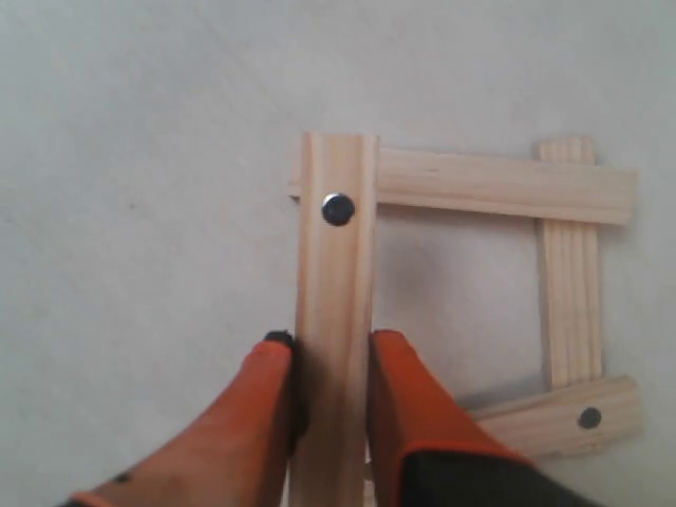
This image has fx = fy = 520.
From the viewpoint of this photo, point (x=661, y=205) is 18.4cm away.
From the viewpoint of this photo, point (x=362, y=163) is 10.4cm away.
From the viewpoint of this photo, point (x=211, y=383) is 17.0cm away.
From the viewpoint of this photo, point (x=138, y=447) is 17.0cm away.
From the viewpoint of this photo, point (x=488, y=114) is 17.1cm away.
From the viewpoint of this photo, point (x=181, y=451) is 6.5cm away.
